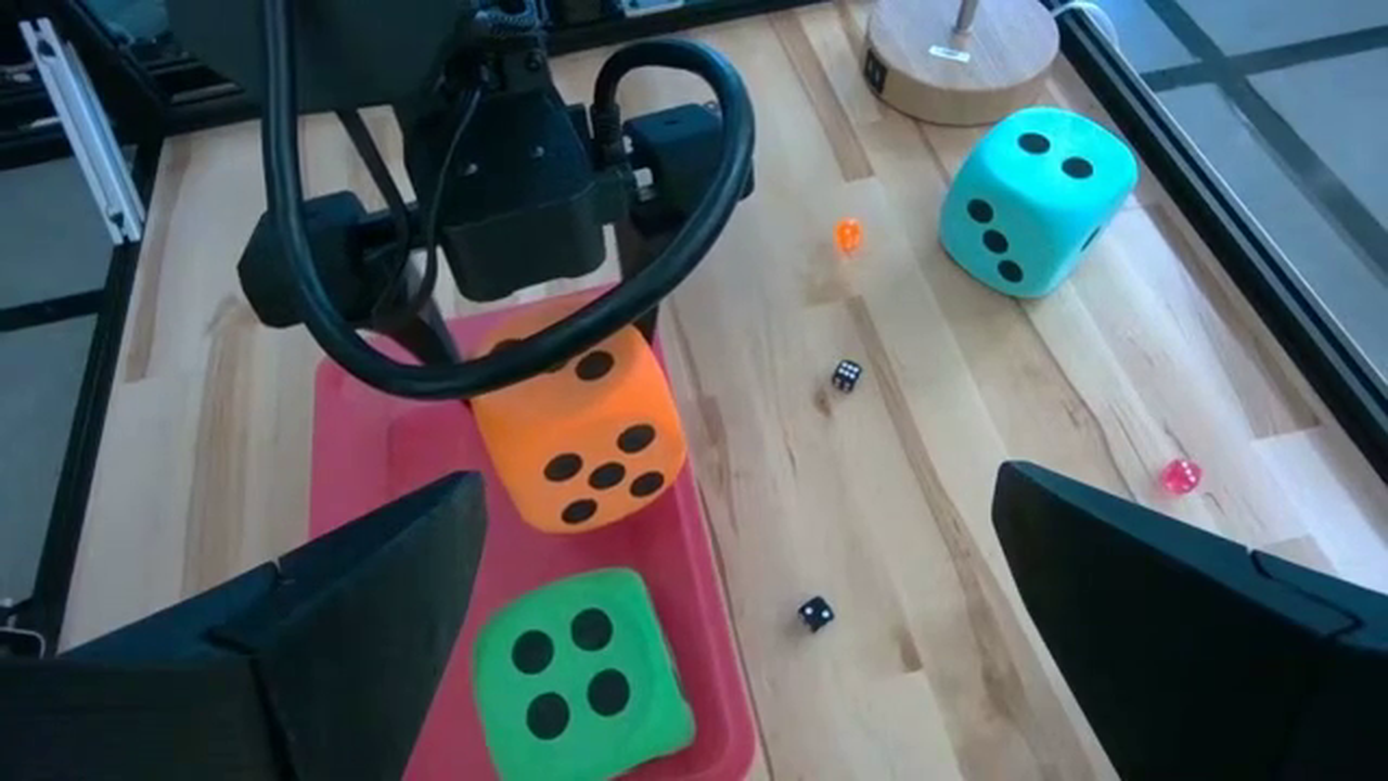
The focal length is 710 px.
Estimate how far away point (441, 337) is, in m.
0.28
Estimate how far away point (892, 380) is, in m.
0.43
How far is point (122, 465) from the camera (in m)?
0.44
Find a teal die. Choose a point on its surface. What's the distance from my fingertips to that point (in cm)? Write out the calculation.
Where the fingertips would meet: at (757, 509), depth ≈ 10.9 cm
Teal die: at (1048, 174), depth ≈ 39.3 cm
Ahead = object depth - fingertip depth = 39.3 - 10.9 = 28.4 cm
Right of the fingertips ≈ 19.1 cm
Down from the fingertips ≈ -13.9 cm
Distance = √(ahead² + right² + down²) = √(28.4² + 19.1² + (-13.9)²) = 36.9 cm
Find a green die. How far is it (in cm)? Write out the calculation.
Pixel: (586, 712)
Opposite edges: (479, 717), (667, 648)
Apparent span = √((667 - 479)² + (717 - 648)²) = 200 px
Physical span ≈ 7.9 cm
Depth = focal length × physical span / apparent span = 710 × 7.9 / 200 = 28.0 cm
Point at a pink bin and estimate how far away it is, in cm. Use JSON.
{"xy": [393, 443], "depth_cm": 42.8}
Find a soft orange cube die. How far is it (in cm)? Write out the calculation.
Pixel: (580, 424)
Opposite edges: (501, 480), (672, 400)
Apparent span = √((672 - 501)² + (480 - 400)²) = 189 px
Physical span ≈ 7.7 cm
Depth = focal length × physical span / apparent span = 710 × 7.7 / 189 = 28.9 cm
